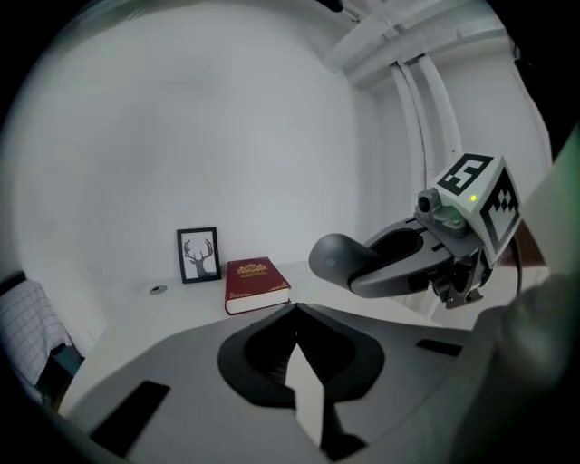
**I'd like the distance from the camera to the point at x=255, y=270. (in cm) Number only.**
45.4

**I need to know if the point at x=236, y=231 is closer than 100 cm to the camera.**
Yes.

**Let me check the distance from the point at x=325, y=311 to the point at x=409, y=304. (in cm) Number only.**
85.1

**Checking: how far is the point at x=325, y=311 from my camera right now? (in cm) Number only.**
9.2

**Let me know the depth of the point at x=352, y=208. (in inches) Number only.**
29.4

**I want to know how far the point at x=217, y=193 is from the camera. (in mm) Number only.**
469

